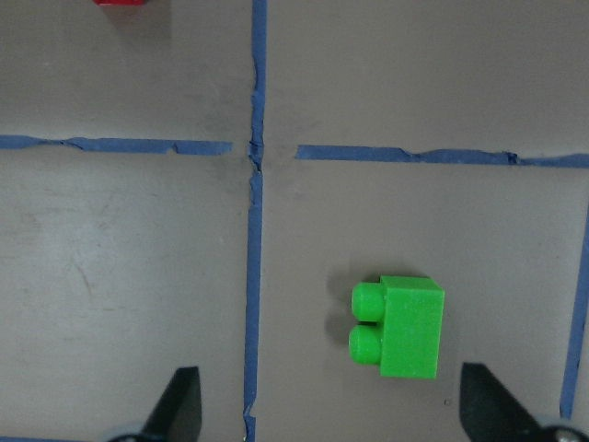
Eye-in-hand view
Q1. Side of the green block with respect to the end effector: left or right? Use a full sentence.
A1. To bring the tool in line with the green block, nudge it right.

Q2. How far in the gripper's pointing direction does the green block lie beyond the fingertips? Use a full sentence.
A2. The green block lies ahead of the gripper tips, along the gripper axis, by 12.0 centimeters.

